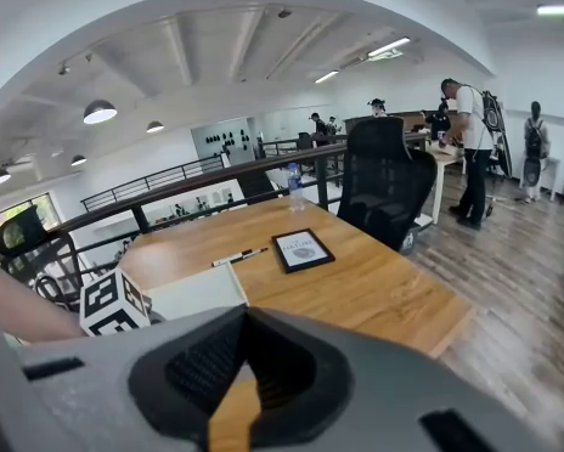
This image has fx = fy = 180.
What's the distance from my viewpoint to the spot at pixel [353, 244]?
About 0.60 m from the camera.

What's the distance from my viewpoint to the spot at pixel [340, 288]?
About 0.44 m from the camera.

What's the distance from my viewpoint to the spot at pixel [92, 118]?
About 1.45 m from the camera.

What's the distance from my viewpoint to the spot at pixel [244, 133]?
About 5.93 m from the camera.

What's the distance from my viewpoint to the spot at pixel [271, 74]?
About 4.81 m from the camera.

